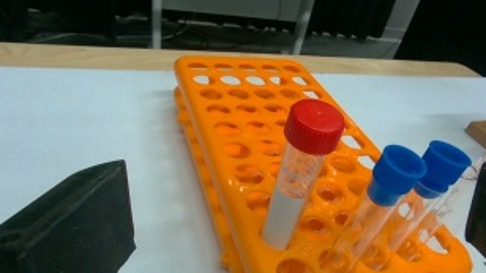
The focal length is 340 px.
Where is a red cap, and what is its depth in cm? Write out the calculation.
Pixel: (314, 125)
Opposite edges: (287, 118), (340, 135)
Span in pixels = √((340 - 287)² + (135 - 118)²) = 56 px
Real span ≈ 2.0 cm
Distance from the camera = focal length × real span / span in pixels = 340 × 2.0 / 56 = 12.1 cm
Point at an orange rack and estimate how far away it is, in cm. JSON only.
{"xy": [237, 93], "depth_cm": 27.6}
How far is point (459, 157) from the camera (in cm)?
13.1
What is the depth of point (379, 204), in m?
0.128
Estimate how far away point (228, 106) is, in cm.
25.2
